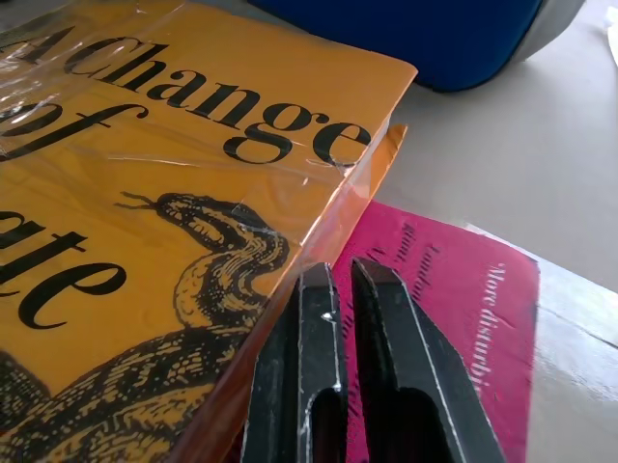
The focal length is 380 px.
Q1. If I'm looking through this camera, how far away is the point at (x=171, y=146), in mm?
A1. roughly 125 mm

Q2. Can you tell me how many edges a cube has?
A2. Twelve edges

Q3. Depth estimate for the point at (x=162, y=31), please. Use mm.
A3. roughly 164 mm

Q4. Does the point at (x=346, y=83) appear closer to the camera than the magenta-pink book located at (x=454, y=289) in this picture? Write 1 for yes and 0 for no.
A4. 0

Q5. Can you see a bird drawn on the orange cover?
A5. No, the animal drawn on it is a snake.

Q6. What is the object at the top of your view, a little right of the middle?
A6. It is a smooth blue object with a rounded edge and a pale grey or white part on its right, only partly in view.

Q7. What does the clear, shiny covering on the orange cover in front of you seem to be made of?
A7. It seems to be made of thin transparent plastic.

